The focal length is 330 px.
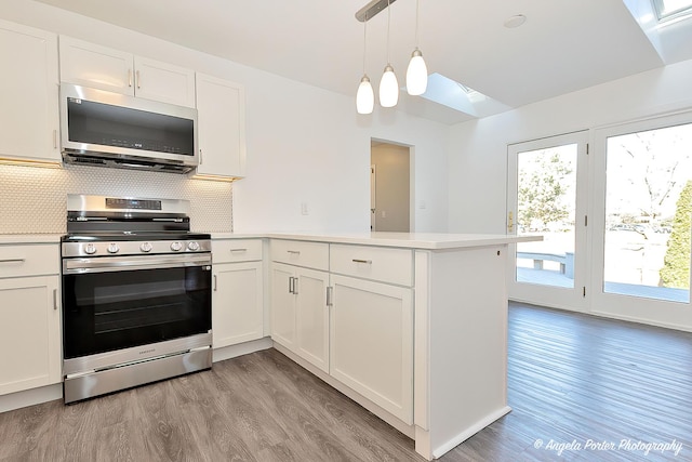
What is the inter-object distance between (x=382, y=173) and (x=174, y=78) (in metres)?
4.26

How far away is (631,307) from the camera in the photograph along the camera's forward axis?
346 cm

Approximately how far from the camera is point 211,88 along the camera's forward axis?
8.41 ft

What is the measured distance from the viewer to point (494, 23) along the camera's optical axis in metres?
2.45

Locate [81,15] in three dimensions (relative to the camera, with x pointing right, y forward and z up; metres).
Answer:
(-1.85, 2.31, 1.51)

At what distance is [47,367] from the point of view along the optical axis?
184 cm

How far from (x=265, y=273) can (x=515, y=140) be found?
3.72m

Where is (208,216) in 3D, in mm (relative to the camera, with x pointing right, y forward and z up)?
(-1184, 2838, 121)

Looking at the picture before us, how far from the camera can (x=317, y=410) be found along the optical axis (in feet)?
5.89

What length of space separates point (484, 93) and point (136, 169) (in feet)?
12.0

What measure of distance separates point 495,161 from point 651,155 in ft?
5.38

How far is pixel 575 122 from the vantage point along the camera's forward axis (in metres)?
3.83

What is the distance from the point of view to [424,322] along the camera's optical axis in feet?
4.60

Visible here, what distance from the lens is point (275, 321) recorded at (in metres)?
2.62

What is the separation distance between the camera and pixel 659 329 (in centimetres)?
318

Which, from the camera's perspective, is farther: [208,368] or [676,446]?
[208,368]

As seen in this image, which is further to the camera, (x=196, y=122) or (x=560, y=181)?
(x=560, y=181)

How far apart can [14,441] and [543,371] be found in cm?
298

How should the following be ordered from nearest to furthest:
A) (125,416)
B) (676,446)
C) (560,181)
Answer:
(676,446)
(125,416)
(560,181)

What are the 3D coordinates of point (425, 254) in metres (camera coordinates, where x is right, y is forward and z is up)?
(0.34, 1.40, -0.10)

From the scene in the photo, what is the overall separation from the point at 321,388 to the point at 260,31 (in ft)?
8.50

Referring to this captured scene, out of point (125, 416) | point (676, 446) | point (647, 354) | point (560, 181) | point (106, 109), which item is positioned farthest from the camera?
point (560, 181)

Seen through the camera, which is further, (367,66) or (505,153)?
(505,153)
